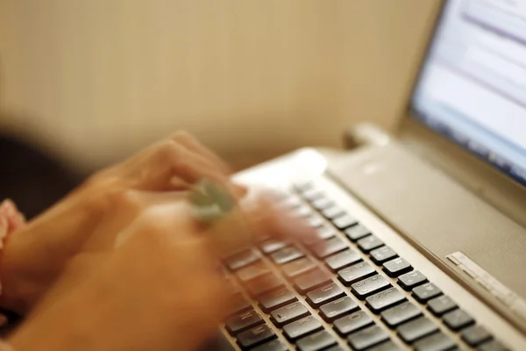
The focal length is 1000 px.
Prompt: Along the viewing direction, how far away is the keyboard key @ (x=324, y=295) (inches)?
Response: 15.2 inches

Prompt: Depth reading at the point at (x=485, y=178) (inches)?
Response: 17.1 inches

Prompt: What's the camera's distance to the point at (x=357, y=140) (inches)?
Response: 19.7 inches

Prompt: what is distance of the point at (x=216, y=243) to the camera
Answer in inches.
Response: 15.1 inches

